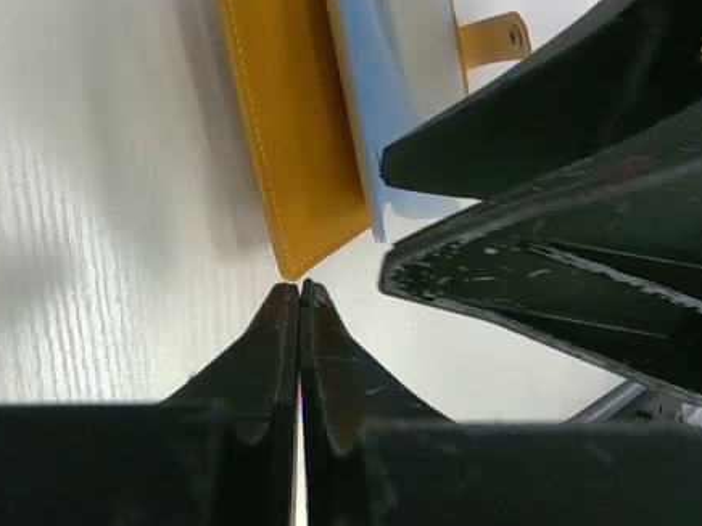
<question>The spot at pixel (76,356) to the spot at pixel (90,232), how far (millimeters)?</question>
<answer>36 mm.</answer>
<question>Distance from camera to the spot at pixel (530,380) minus distance to the spot at pixel (678,172): what is it (millimeters)?</question>
<answer>258 mm.</answer>
<question>Roughly how far is the spot at pixel (541,356) from the spot at pixel (477,224) in the actual scene (millimeters)?</question>
<answer>271 mm.</answer>
<question>Could you estimate how far the spot at pixel (541,356) is from the camera (millimeters)?</question>
<answer>391 mm.</answer>
<question>Let me know the depth of the spot at pixel (477,224). In millimeters, please.</question>
<answer>141 mm.</answer>
<question>What's the distance between the spot at pixel (652,193) and the spot at pixel (530,380) (millimeters)?</question>
<answer>268 mm.</answer>
